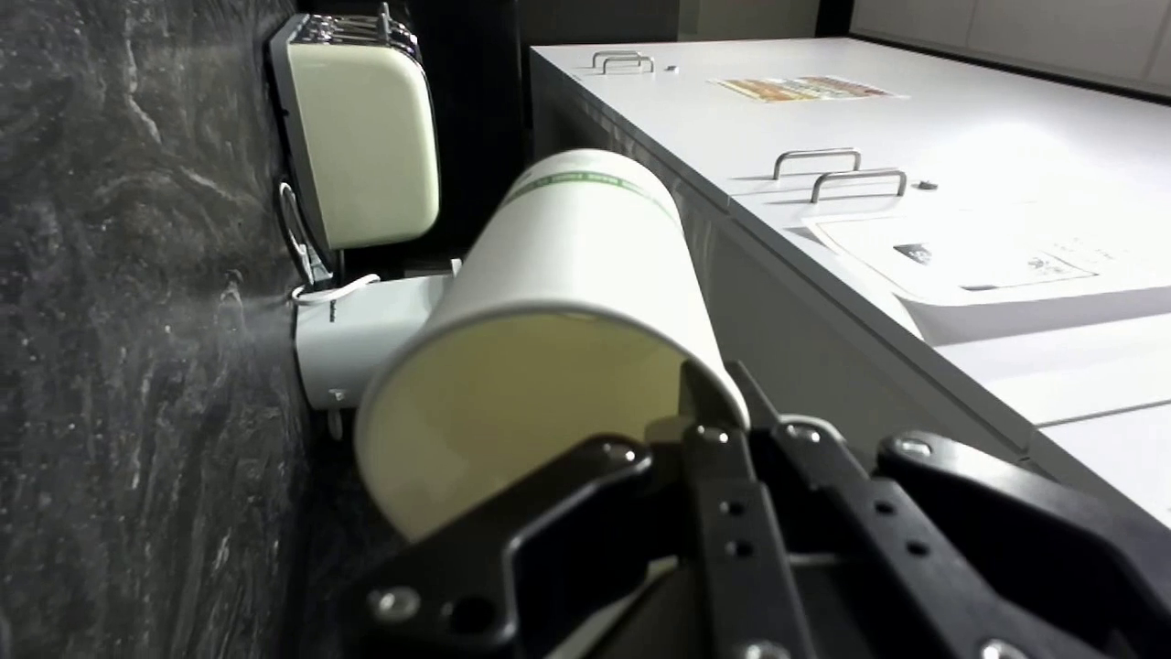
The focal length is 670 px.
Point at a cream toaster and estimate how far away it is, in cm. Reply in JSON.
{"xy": [366, 145], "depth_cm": 83.7}
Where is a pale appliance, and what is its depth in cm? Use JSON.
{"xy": [357, 349], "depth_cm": 74.3}
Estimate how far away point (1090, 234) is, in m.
0.612
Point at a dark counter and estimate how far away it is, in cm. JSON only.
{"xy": [138, 367], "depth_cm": 35.3}
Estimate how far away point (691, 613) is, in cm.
8.4
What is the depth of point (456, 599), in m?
0.086
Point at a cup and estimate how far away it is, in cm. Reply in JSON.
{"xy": [585, 255], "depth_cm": 15.0}
